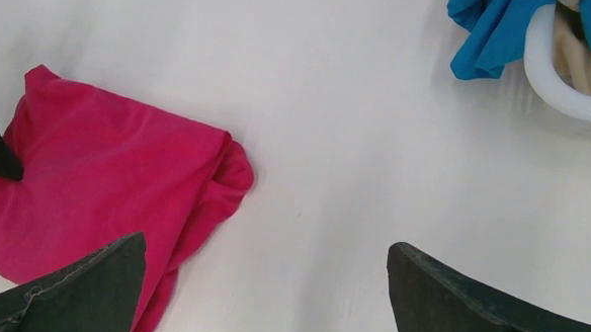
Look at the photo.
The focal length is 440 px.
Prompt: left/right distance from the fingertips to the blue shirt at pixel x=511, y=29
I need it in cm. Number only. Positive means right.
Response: 14.4

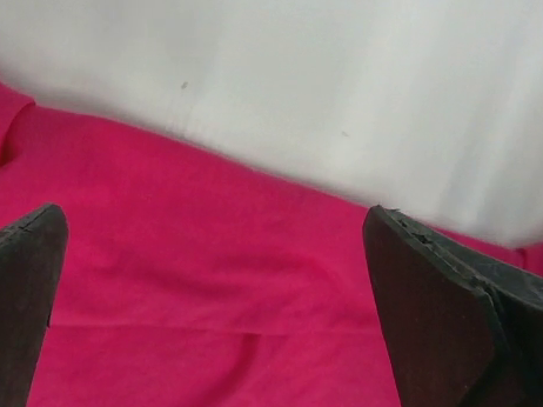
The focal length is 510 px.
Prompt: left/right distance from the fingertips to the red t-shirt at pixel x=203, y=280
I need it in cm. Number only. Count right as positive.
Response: -1.1

